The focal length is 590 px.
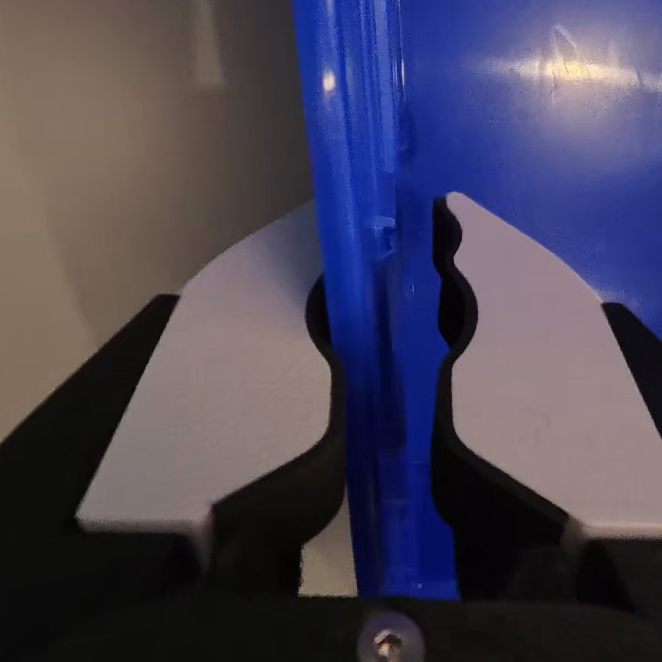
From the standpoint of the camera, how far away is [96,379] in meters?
0.085

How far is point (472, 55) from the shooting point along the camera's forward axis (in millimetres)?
151

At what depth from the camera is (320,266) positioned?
0.336ft

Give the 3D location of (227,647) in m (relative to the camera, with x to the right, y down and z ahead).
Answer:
(-0.008, 0.026, 0.055)

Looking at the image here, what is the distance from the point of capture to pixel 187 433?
0.253 ft

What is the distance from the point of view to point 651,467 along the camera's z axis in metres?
0.069

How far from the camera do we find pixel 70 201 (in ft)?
0.616

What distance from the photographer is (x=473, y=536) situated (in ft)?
0.257

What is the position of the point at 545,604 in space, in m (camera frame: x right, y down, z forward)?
(0.020, 0.024, 0.055)

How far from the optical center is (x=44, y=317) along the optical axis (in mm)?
212

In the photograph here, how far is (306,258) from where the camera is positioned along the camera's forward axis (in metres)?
0.104
